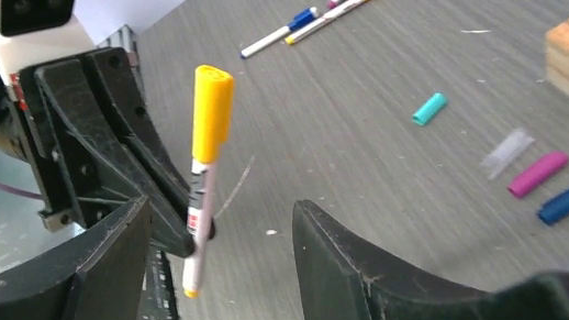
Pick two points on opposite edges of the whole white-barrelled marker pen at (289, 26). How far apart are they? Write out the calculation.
Actual size: about 11.1 cm
Opposite edges: (241, 56), (316, 10)
Size in pixels = sqrt((316 - 241)^2 + (56 - 10)^2) = 88 px
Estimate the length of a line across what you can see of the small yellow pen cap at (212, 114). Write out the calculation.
Actual size: about 1.5 cm
Opposite edges: (193, 113), (230, 115)
Size in pixels = sqrt((230 - 193)^2 + (115 - 113)^2) = 37 px
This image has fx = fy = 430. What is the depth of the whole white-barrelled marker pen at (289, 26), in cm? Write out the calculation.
Distance from the camera = focal length * actual size / size in pixels = 430 * 11.1 / 88 = 54.2 cm
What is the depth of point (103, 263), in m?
0.09
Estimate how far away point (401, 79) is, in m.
0.42
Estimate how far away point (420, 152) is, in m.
0.37
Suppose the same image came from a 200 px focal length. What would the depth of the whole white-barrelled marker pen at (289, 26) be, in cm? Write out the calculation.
Distance from the camera = focal length * actual size / size in pixels = 200 * 11.1 / 88 = 25.2 cm
